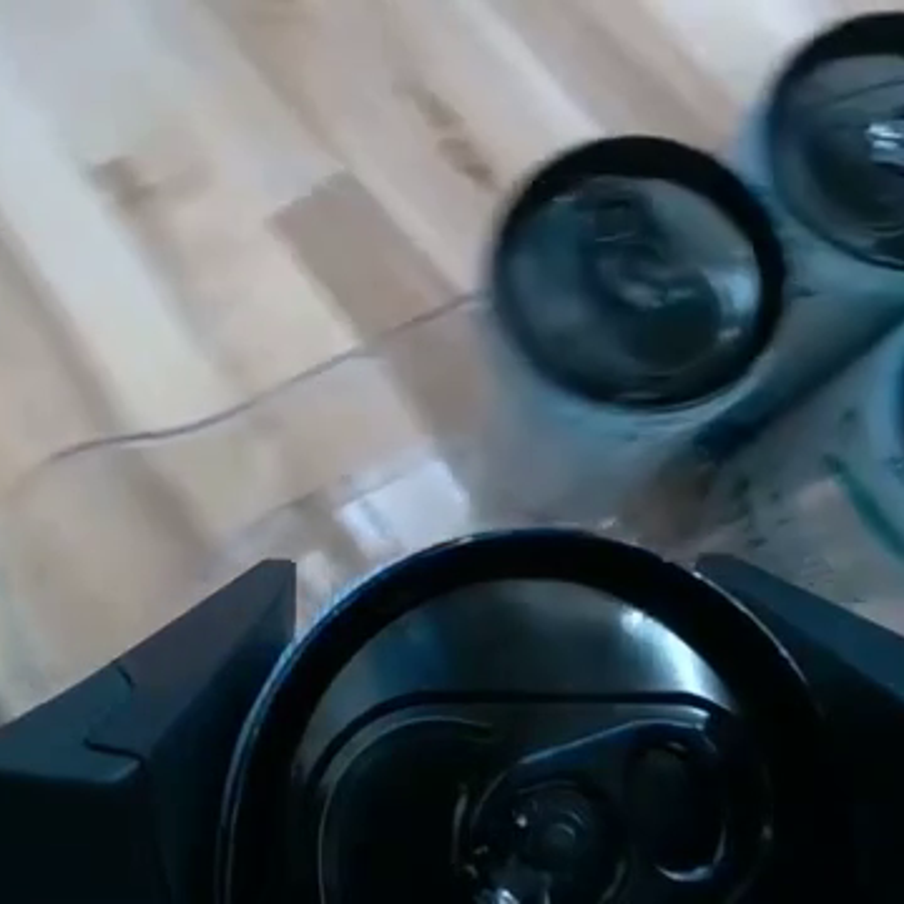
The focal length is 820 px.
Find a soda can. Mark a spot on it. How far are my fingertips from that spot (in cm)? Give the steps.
Where the fingertips would meet: at (506, 590), depth ≈ 10.9 cm
Soda can: at (626, 317), depth ≈ 15.0 cm
Forward = object depth - fingertip depth = 15.0 - 10.9 = 4.1 cm
Right of the fingertips ≈ 2.6 cm
Down from the fingertips ≈ -4.3 cm
Distance = √(forward² + right² + down²) = √(4.1² + 2.6² + (-4.3)²) = 6.5 cm
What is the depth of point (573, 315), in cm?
15.1
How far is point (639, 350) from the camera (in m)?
0.149
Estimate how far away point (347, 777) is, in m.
0.075
